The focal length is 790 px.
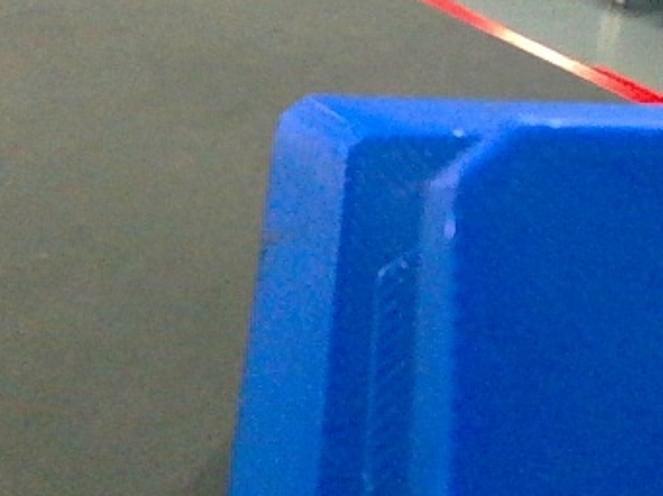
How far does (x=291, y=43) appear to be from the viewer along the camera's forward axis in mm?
769

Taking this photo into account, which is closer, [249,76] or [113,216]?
[113,216]

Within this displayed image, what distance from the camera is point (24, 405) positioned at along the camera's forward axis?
0.390 metres

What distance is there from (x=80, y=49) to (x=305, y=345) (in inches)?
29.85

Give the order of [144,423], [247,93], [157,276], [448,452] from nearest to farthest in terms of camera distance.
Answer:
[448,452] < [144,423] < [157,276] < [247,93]

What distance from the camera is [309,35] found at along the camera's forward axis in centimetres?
78.9

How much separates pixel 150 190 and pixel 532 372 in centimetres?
51.0

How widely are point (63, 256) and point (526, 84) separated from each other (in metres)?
0.409

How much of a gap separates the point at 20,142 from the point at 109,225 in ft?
0.480

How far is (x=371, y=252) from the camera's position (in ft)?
0.209

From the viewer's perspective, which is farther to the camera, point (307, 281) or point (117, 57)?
point (117, 57)

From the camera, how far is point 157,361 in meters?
0.409

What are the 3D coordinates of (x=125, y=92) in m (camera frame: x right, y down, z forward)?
(-0.170, -0.132, 0.681)

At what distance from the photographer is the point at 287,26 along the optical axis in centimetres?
81.1

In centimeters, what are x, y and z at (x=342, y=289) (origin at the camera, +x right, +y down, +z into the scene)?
(0.1, 0.3, 6.3)

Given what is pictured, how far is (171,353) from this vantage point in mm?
414

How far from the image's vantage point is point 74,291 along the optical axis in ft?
1.502

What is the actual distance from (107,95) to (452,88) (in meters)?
0.290

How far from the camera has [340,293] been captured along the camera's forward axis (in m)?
0.063

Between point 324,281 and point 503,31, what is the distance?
0.782 metres

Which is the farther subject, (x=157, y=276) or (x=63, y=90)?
(x=63, y=90)

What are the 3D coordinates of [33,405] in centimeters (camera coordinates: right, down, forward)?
(-13.3, 7.1, 39.0)

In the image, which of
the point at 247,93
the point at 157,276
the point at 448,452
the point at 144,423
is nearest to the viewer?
the point at 448,452
